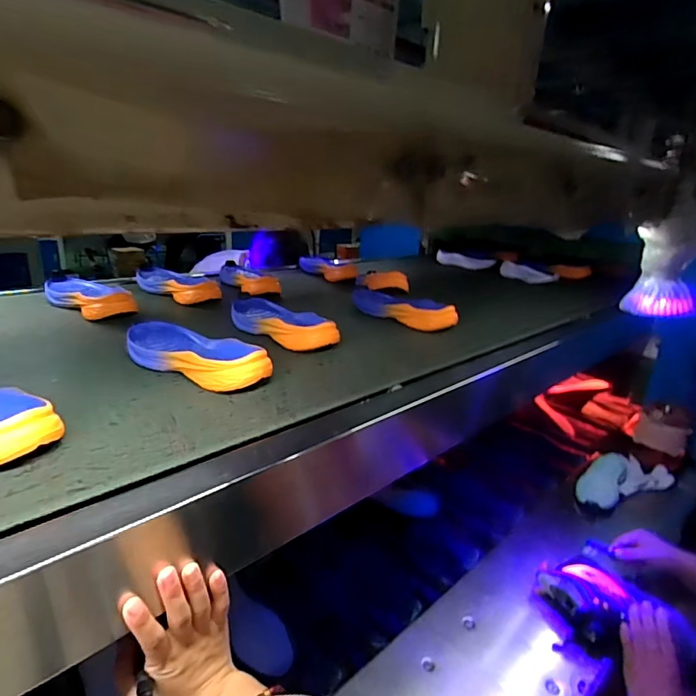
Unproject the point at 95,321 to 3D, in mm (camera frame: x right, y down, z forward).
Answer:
(-419, -43, 788)

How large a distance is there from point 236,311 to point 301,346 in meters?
0.187

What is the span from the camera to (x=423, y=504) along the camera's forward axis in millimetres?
1025

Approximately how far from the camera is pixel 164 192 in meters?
0.181

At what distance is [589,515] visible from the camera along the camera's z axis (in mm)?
1103

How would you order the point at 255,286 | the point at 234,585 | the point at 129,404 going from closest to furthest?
the point at 129,404 < the point at 234,585 < the point at 255,286

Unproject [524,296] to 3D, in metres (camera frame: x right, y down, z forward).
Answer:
(0.544, -0.158, 1.466)

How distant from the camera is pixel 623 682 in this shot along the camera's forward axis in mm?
727

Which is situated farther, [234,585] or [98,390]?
[234,585]

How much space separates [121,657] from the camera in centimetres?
40.2

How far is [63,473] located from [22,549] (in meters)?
0.092

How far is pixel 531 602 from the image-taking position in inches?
33.97

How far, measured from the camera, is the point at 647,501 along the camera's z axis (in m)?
1.229

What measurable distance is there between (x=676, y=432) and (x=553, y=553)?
1.924 ft

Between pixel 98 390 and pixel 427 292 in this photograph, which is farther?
pixel 427 292

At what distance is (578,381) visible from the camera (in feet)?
6.006

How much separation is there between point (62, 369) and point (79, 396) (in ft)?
0.300

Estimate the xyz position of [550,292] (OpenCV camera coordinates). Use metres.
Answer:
(0.571, -0.158, 1.343)

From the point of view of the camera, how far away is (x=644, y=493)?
4.044 feet

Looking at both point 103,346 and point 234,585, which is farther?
point 234,585

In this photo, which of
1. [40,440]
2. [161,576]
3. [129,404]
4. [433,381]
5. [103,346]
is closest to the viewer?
[161,576]

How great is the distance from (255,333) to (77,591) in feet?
1.480

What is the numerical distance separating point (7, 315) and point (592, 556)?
1.117 metres
